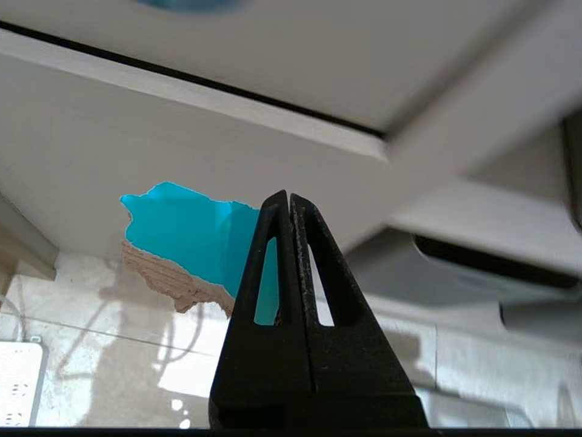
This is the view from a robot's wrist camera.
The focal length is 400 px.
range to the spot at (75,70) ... 22 cm
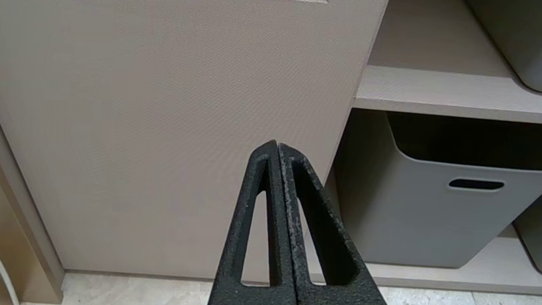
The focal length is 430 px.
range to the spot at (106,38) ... 42 cm
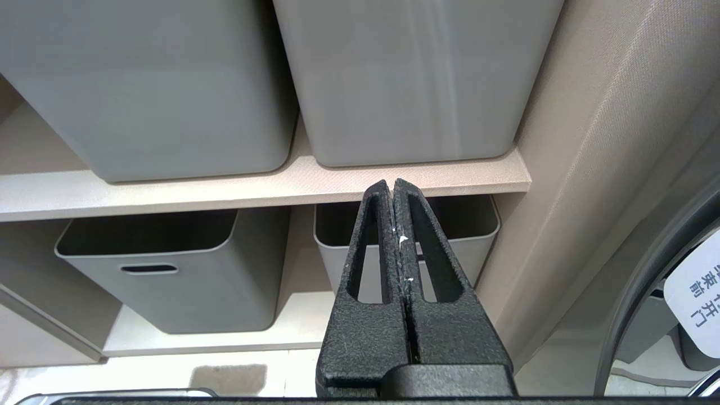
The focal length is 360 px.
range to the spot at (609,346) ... 28 cm
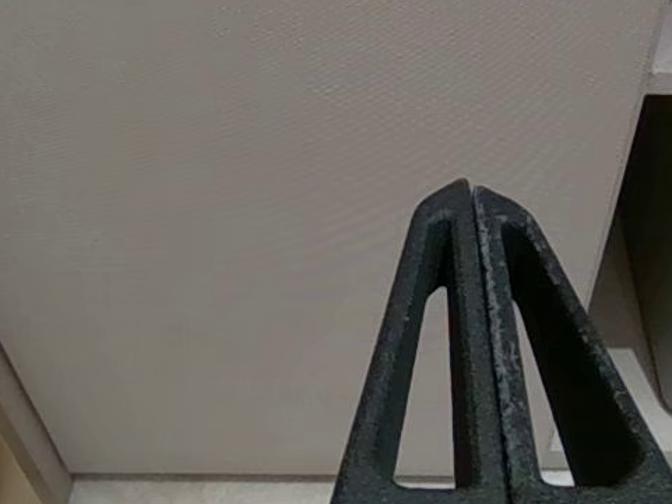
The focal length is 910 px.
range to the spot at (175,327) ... 64 cm
